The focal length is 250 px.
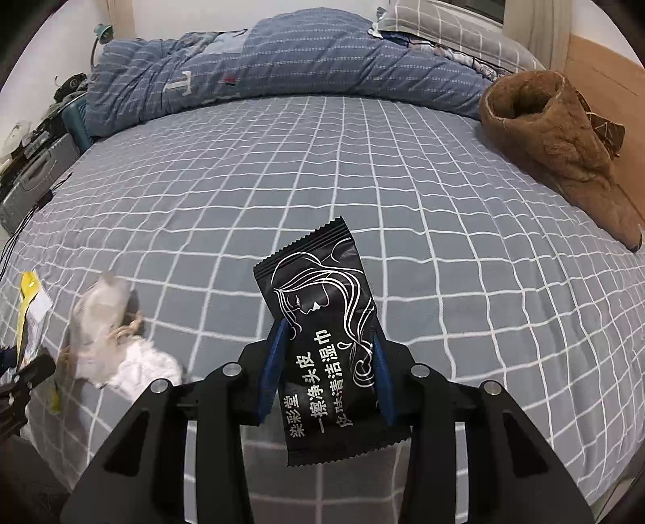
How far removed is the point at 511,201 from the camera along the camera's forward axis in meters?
0.284

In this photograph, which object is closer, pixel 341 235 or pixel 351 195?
pixel 341 235

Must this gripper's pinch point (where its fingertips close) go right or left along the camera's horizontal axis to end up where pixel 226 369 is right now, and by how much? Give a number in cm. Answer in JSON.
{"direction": "left", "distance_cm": 3.6}

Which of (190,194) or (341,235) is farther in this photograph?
(190,194)

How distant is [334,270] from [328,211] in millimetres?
145

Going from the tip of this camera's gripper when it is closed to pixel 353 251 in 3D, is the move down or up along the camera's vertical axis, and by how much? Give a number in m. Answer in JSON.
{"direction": "up", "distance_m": 0.042}

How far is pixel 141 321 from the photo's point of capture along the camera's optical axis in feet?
0.556

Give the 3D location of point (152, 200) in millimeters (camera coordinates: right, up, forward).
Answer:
(-253, 90, 286)

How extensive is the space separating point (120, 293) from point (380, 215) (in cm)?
26.0

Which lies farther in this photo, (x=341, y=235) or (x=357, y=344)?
(x=341, y=235)

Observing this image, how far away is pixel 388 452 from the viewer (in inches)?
4.53

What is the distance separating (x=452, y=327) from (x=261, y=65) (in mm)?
748

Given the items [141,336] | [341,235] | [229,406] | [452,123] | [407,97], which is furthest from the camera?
[407,97]

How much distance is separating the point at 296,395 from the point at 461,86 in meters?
0.806

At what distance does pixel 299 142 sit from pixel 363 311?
0.360 m

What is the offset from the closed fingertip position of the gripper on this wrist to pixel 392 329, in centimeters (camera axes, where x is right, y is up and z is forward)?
(4.6, -1.2, 4.2)

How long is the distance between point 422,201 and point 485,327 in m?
0.162

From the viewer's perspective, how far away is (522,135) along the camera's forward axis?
31.9 cm

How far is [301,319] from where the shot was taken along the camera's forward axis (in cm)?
11.6

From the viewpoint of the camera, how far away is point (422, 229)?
238 millimetres

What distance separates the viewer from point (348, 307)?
0.371 ft

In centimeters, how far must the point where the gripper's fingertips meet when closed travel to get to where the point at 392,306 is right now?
7.3

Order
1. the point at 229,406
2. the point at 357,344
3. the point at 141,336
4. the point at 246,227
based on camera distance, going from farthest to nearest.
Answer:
the point at 246,227 > the point at 141,336 > the point at 357,344 > the point at 229,406

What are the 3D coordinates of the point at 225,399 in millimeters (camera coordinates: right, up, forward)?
(-30, -40, 60)

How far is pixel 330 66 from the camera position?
52.0 centimetres

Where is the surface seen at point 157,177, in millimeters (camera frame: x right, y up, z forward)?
(-289, 144, 331)

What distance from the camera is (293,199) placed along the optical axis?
27.2 centimetres
